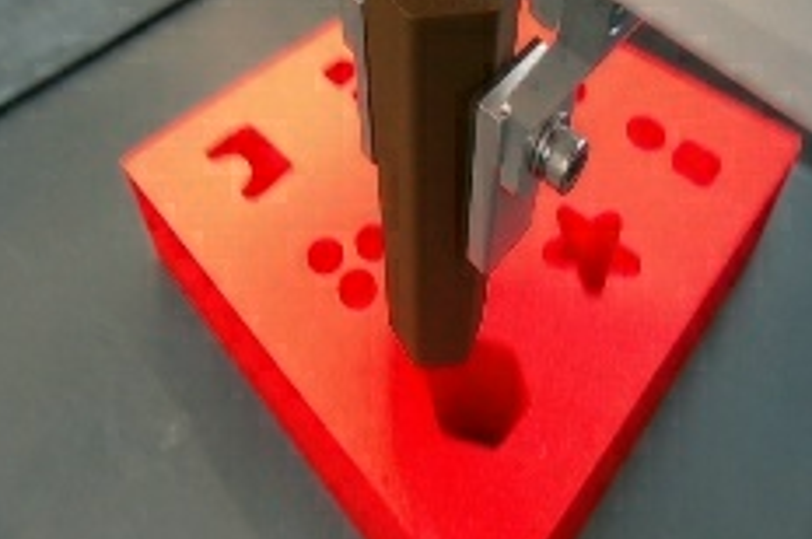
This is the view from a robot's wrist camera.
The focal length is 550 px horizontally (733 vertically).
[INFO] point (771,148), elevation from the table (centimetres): 5.0
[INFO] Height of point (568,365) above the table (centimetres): 5.0
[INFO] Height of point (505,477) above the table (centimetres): 5.0
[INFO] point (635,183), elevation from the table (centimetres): 4.9
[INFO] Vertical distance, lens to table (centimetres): 20.8
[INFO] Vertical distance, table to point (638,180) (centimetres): 5.0
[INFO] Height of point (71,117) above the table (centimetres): 0.0
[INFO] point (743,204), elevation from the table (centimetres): 4.9
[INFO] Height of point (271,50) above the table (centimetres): 0.0
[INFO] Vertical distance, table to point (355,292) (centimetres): 4.6
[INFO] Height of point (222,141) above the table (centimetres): 4.9
